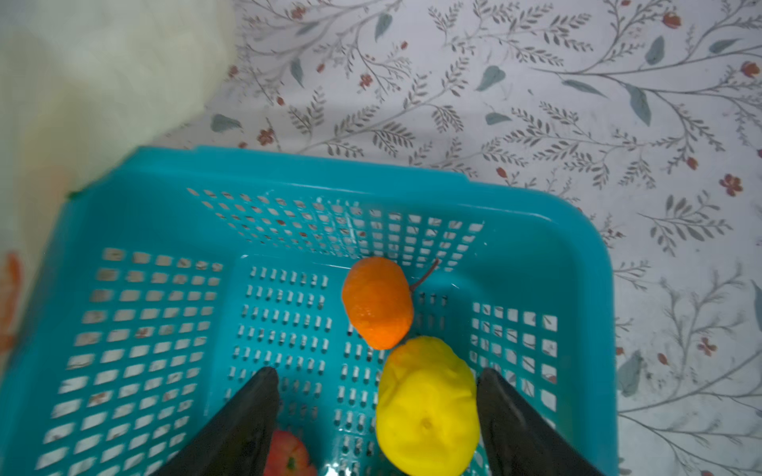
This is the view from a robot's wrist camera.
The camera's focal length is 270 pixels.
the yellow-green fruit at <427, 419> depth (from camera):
14cm.
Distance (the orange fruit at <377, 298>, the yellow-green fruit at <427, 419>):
7cm.
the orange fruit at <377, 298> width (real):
4cm.
